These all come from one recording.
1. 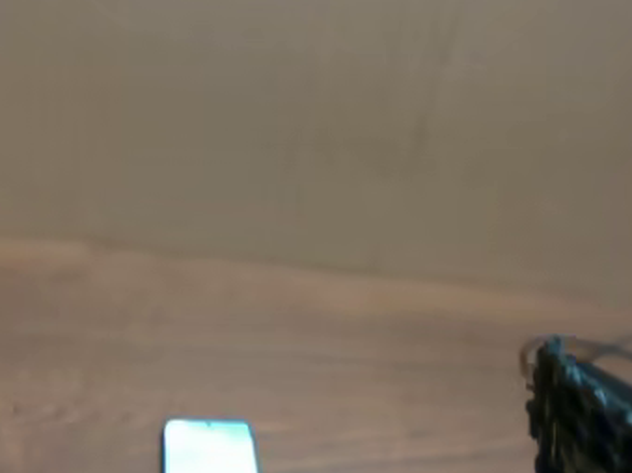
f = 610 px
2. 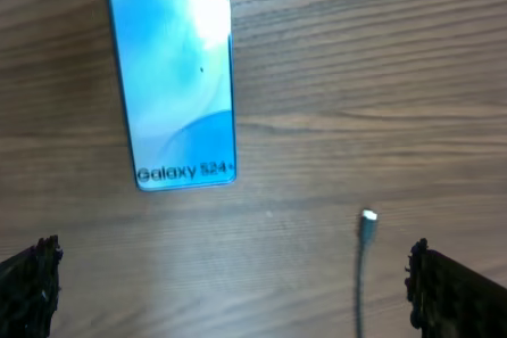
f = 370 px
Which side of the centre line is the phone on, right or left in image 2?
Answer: left
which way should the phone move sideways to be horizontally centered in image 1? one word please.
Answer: right
